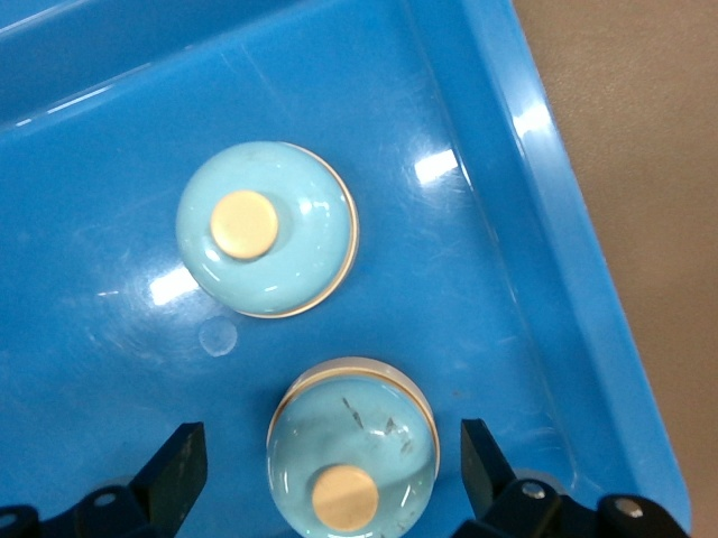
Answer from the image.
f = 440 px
To spot the tan button @ (245, 223) near the end of an edge-to-edge sweep of the photo, should the sweep begin at the right or left edge?
A) left B) right
Answer: B
To push the tan button @ (245, 223) off the nearer of the photo's left and right edges, which side of it do I poke, left or right?
A) left B) right
Answer: B
